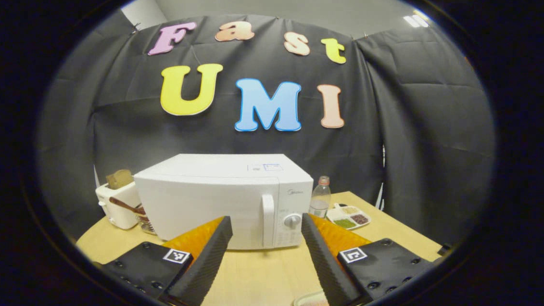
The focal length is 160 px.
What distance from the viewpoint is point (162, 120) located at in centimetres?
61.6

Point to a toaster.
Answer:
[113, 208]

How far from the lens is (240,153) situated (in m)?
0.78

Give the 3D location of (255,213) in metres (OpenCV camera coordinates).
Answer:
(-0.037, 0.162, 0.331)

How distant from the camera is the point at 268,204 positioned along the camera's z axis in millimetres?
309

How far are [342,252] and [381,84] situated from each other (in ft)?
4.30

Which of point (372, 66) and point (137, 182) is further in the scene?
point (372, 66)

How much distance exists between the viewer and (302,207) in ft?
1.14

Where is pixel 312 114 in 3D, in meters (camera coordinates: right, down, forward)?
(0.245, -0.256, 0.863)

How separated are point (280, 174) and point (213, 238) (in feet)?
0.90

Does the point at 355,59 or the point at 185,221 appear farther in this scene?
the point at 355,59

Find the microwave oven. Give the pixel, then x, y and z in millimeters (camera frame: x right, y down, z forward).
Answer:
[223,200], at (-106, 120, 311)

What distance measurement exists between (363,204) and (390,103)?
82.9 centimetres

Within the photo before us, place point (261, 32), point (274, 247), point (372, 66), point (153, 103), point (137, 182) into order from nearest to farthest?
point (137, 182) → point (274, 247) → point (153, 103) → point (261, 32) → point (372, 66)

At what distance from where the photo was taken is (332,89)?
874 mm

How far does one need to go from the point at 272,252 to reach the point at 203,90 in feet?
2.79

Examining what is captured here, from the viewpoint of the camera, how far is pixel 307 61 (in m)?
0.83

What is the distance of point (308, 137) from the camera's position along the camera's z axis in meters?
0.87

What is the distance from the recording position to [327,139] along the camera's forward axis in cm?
89.5

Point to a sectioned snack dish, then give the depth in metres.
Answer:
[349, 215], 0.543 metres
